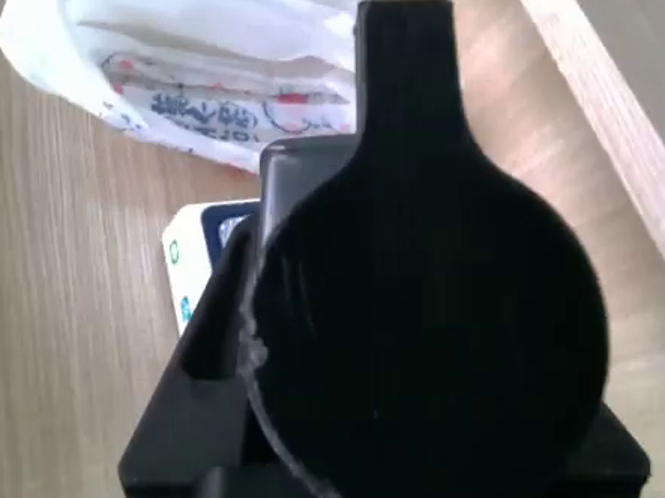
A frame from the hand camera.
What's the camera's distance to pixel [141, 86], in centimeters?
44.1 centimeters

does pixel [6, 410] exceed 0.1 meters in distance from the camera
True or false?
true

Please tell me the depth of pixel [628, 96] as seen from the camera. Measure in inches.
8.6 inches

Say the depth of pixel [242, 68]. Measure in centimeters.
51.4 centimeters

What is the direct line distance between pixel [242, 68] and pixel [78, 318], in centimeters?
31.3 centimeters

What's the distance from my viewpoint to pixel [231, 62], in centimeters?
50.7 centimeters

